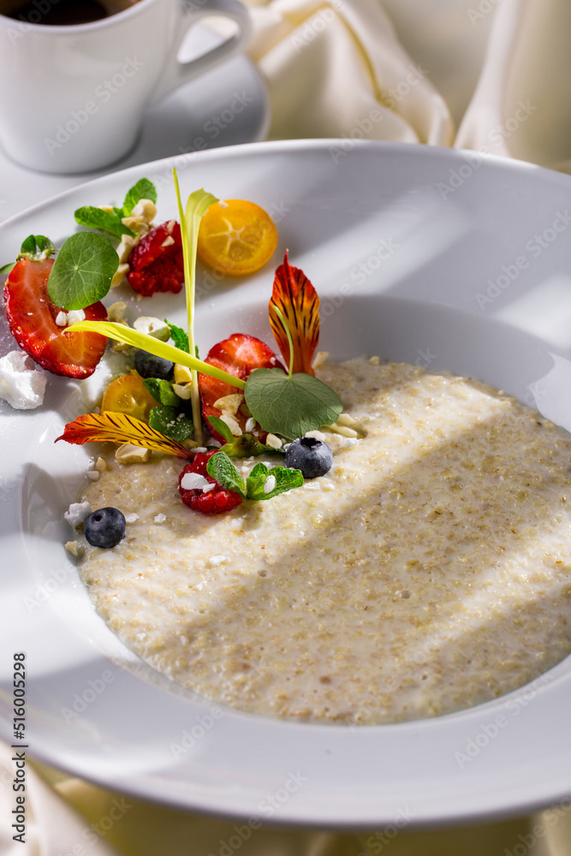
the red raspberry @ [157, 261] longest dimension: 1.0 inches
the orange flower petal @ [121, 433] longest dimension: 1.5 inches
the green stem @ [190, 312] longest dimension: 3.3 inches
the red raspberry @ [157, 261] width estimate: 0.7 inches
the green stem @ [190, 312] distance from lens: 15.6 inches
